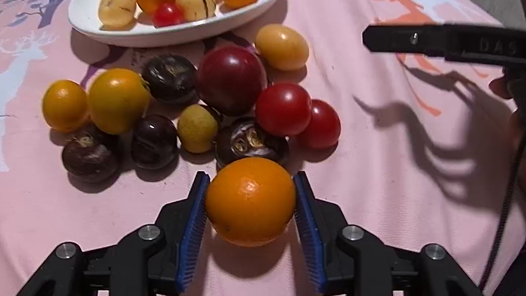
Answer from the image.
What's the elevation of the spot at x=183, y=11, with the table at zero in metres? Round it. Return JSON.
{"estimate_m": 0.02}
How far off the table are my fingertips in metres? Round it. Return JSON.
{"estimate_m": 0.02}
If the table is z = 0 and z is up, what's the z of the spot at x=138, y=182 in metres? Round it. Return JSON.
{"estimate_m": 0.00}
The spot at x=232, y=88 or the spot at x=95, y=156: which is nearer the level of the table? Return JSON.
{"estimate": "spot at x=95, y=156"}
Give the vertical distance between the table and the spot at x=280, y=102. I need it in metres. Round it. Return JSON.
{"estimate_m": 0.04}
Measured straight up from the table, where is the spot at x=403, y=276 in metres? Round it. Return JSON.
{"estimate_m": 0.06}
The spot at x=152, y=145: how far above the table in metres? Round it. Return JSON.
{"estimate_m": 0.02}
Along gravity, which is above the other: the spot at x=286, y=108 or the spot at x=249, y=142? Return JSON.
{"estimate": "spot at x=286, y=108"}
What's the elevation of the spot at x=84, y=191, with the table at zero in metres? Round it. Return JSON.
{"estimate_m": 0.00}
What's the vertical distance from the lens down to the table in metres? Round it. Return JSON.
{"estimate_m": 0.14}
